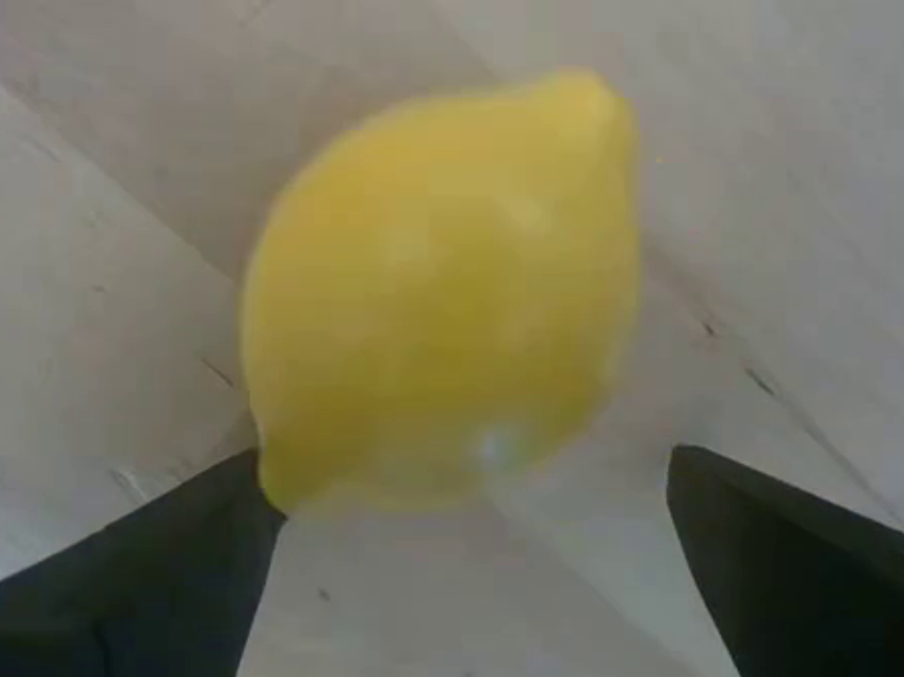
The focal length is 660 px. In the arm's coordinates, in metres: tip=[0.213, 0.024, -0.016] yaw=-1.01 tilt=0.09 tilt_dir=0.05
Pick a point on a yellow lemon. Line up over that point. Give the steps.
Yellow lemon: at (441, 295)
Going straight down, the gripper lands at: (489, 473)
Error right in the picture ≈ -0.009 m
Error up in the picture ≈ 0.031 m
Picture right, in the arm's axes = (cos(yaw), sin(yaw)) = (cos(-1.01), sin(-1.01)) = (0.532, -0.847)
Picture up, in the arm's axes = (-sin(yaw), cos(yaw)) = (0.847, 0.532)
Move = error right × picture right + error up × picture up = -0.009 × (0.532, -0.847) + 0.031 × (0.847, 0.532) = (0.021, 0.024) m
Target = tip + move = (0.213, 0.024) + (0.021, 0.024) = (0.234, 0.048) m
Distance to move = √(0.021² + 0.024²) = 0.032 m
Lined up before the move (within 0.02 m)? 0.032 ≥ 0.02, so no
